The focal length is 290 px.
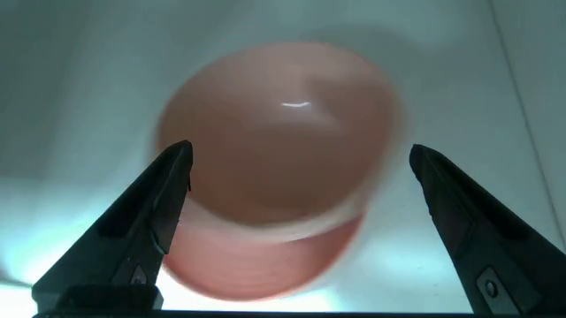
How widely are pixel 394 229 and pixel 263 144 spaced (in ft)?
0.42

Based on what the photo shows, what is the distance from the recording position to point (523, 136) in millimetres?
240

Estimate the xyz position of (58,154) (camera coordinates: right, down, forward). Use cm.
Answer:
(-23.9, -0.6, 30.8)

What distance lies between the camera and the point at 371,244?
207 mm

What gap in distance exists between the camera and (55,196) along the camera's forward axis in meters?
0.28

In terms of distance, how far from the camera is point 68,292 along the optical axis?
0.191 ft

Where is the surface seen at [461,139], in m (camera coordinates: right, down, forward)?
(0.158, -0.018, 0.249)

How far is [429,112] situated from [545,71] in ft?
0.28

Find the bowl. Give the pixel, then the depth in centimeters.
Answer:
(283, 140), 25.7 centimeters

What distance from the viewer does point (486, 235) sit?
0.08m

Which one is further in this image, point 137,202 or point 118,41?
point 118,41

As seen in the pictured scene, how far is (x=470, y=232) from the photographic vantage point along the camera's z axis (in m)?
0.09

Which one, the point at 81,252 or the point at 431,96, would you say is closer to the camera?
the point at 81,252

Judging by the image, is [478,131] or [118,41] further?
[118,41]

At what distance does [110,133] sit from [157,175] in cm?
26.3

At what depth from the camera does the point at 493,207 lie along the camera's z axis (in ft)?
0.28

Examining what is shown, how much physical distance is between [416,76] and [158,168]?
284 mm

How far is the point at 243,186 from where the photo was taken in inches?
9.38
